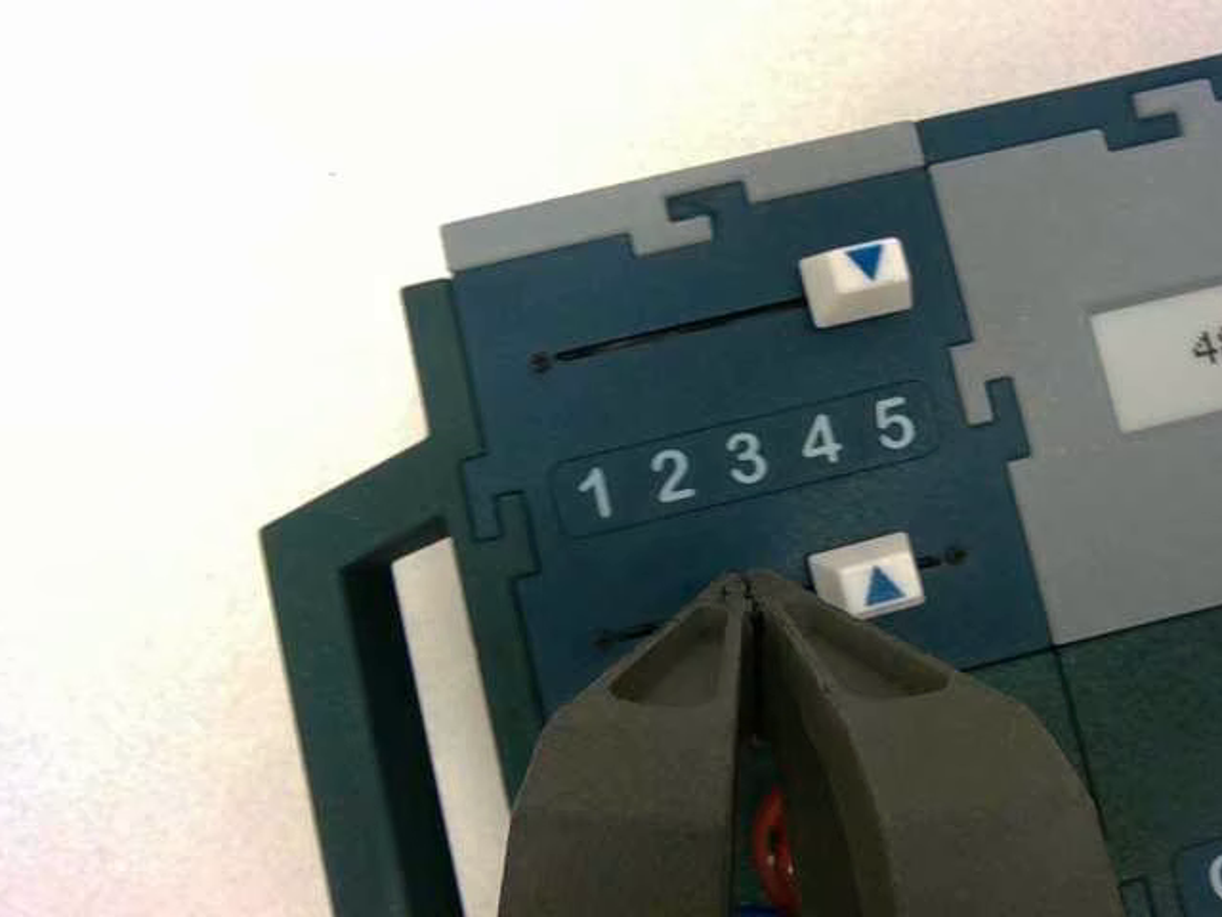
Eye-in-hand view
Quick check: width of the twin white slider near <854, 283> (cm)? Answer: The real-world width of the twin white slider near <854, 283> is close to 1.9 cm.
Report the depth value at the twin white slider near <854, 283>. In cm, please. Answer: The range from the camera to the twin white slider near <854, 283> is 15.1 cm.
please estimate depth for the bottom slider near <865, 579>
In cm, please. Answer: Relative to the camera, the bottom slider near <865, 579> sits at a depth of 14.7 cm.
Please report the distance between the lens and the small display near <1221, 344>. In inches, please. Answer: The small display near <1221, 344> lies at roughly 6.5 in from the camera.
